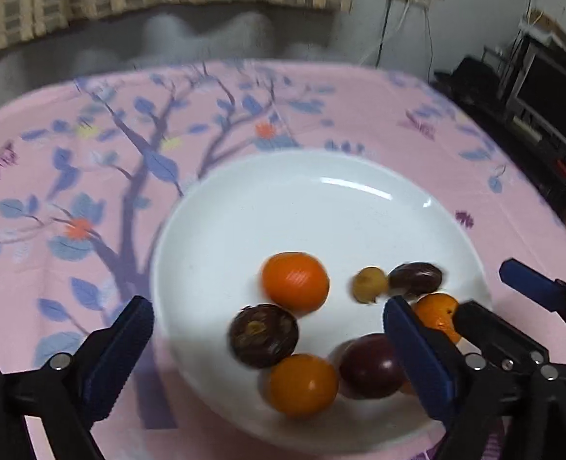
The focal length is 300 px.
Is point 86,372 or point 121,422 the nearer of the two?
point 86,372

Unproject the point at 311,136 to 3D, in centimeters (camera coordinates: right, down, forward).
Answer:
(3.6, -11.3, 35.0)

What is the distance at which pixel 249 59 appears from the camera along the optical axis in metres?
0.849

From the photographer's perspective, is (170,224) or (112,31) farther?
(112,31)

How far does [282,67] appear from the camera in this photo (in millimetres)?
482

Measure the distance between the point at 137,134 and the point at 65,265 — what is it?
0.177 meters

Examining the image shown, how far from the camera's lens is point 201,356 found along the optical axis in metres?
0.158

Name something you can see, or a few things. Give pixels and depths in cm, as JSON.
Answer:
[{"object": "white plate", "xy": [223, 239], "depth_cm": 22.8}]

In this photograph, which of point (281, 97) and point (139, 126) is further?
point (281, 97)

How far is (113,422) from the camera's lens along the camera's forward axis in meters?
0.135

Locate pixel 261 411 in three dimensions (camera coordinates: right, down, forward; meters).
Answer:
(-0.011, 0.100, 0.143)

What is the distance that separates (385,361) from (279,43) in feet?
3.163

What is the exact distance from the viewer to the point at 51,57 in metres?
0.579

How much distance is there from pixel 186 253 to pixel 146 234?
4.8cm

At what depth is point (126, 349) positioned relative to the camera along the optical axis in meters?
0.083

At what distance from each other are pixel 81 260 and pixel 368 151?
33.3 centimetres

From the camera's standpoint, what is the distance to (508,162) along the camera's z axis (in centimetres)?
39.0

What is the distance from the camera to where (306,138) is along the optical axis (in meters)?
0.345
